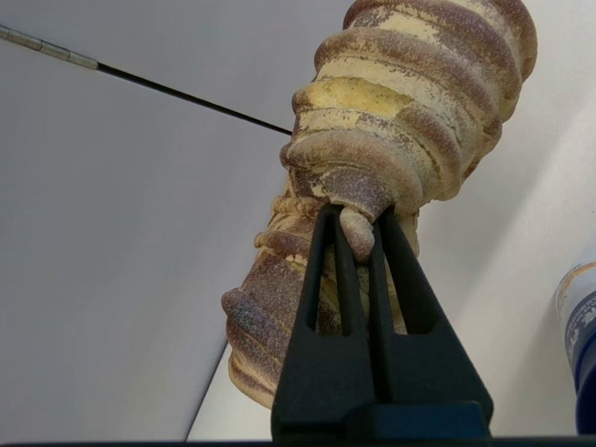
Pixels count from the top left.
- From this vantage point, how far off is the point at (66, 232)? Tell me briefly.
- Around 20.2 cm.
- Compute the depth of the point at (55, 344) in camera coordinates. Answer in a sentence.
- It's about 22.7 cm away.
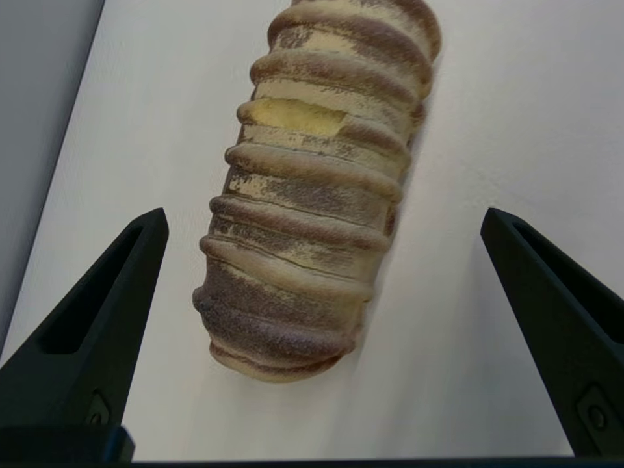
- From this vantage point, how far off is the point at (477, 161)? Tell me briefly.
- Around 16.6 cm.
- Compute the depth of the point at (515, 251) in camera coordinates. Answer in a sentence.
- It's about 10.5 cm away.
